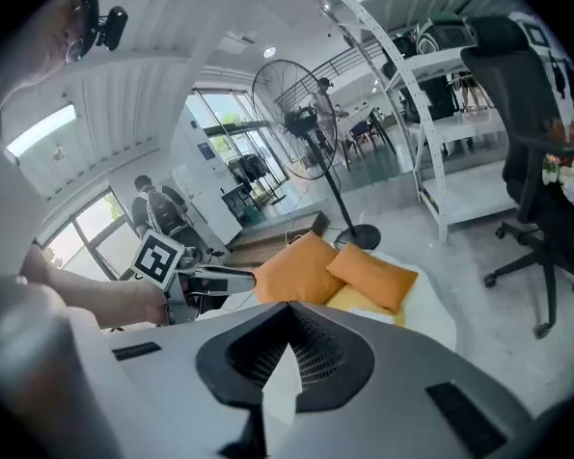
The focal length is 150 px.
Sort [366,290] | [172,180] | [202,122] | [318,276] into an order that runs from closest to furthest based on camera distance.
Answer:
[366,290] < [318,276] < [172,180] < [202,122]

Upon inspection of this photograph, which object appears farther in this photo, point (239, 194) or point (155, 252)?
point (239, 194)

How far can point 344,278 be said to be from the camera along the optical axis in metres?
0.614

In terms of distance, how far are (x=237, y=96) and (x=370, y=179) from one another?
5.858m

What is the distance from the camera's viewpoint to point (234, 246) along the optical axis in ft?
8.333

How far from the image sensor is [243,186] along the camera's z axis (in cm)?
331.3

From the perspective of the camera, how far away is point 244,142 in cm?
419.0

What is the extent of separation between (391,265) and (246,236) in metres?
2.343

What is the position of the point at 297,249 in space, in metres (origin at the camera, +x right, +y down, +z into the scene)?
(0.062, 0.116, 0.849)

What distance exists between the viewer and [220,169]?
126.20 inches

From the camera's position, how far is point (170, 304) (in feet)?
0.539

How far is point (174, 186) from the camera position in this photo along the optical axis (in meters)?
2.098

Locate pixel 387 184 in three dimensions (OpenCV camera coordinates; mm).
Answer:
(954, -427, 1192)

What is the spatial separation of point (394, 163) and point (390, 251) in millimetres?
1132

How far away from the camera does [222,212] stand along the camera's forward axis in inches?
104.91

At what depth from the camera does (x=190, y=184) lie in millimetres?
2408

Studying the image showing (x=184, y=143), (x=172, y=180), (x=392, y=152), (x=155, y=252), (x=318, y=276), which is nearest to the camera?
(x=155, y=252)

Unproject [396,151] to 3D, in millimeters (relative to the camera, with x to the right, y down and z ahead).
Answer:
(1549, -1096, 1618)

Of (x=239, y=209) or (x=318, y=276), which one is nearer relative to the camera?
(x=318, y=276)

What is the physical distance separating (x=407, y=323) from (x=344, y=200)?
1.325 metres

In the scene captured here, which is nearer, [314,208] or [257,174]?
[314,208]

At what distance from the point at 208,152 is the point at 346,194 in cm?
330.0

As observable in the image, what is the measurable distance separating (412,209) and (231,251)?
2758 mm
